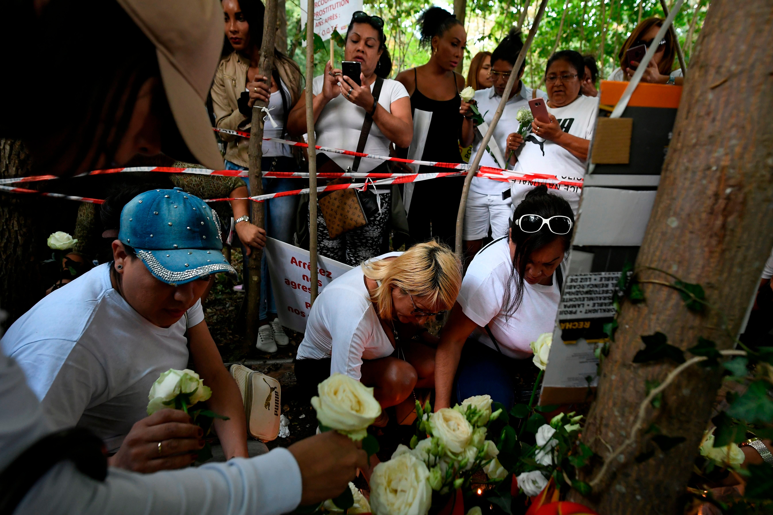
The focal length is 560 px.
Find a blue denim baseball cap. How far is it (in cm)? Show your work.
Pixel: (174, 236)
Opposite edges: (127, 203), (236, 273)
Size in pixels = √((236 − 127)² + (273 − 203)²) = 130 px
True size ≈ 24.5 cm
Distance from the camera = focal length × true size ÷ size in pixels = 560 × 24.5 ÷ 130 = 105.5 cm
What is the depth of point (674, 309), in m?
0.672
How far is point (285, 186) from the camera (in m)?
2.013
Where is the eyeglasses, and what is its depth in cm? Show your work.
Pixel: (541, 222)
Opposite edges: (515, 223), (571, 225)
Size in pixels = √((571 − 515)² + (225 − 223)²) = 56 px
True size ≈ 14.7 cm
Distance from the camera = focal length × true size ÷ size in pixels = 560 × 14.7 ÷ 56 = 147.0 cm
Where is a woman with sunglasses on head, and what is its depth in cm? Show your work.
Pixel: (352, 124)
Opposite edges: (352, 264), (362, 13)
Size in pixels = √((362 − 352)² + (264 − 13)²) = 251 px
True size ≈ 88.4 cm
Distance from the camera = focal length × true size ÷ size in pixels = 560 × 88.4 ÷ 251 = 197.2 cm
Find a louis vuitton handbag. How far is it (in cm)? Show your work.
Pixel: (348, 199)
Opposite edges: (337, 237), (377, 77)
Size in pixels = √((377 − 337)² + (237 − 77)²) = 165 px
True size ≈ 56.6 cm
Distance from the camera = focal length × true size ÷ size in pixels = 560 × 56.6 ÷ 165 = 192.1 cm
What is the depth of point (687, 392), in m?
0.673
